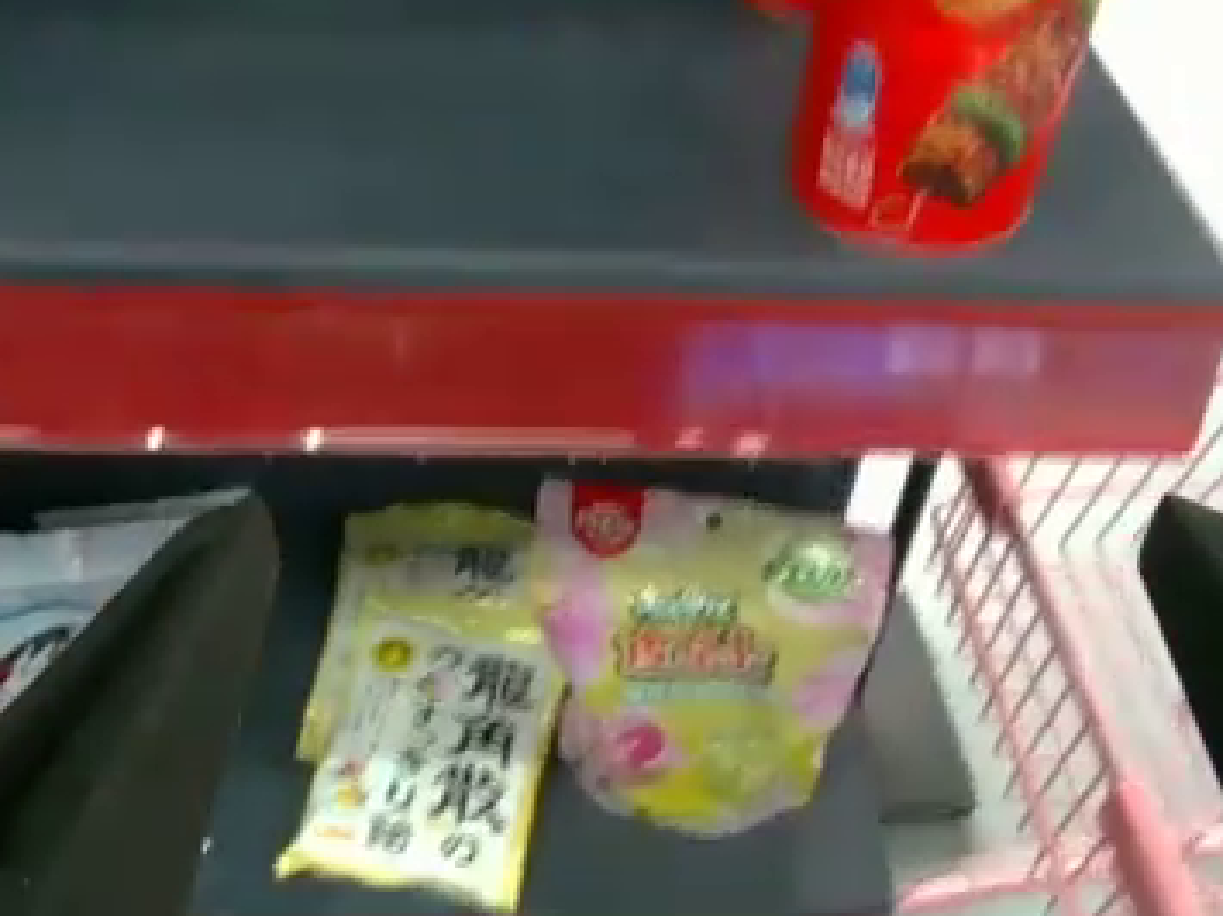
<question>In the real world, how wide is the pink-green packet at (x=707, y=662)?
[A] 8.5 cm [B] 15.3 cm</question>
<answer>[B] 15.3 cm</answer>
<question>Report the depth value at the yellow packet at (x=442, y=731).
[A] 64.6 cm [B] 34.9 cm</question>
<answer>[A] 64.6 cm</answer>
